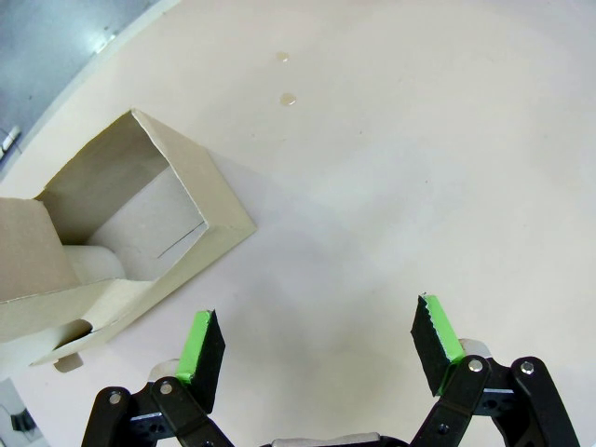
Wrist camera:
Q: Find the distance between point (203, 285) and the camera.
A: 10.0 in
Q: Find which of point (519, 308) and point (333, 11) lies farther from the camera.
A: Point (333, 11)
Q: Now find how far point (562, 62) is from point (158, 61).
A: 15.0 in
Q: Could you work out the distance between point (203, 285) and point (519, 308)?
A: 9.8 in
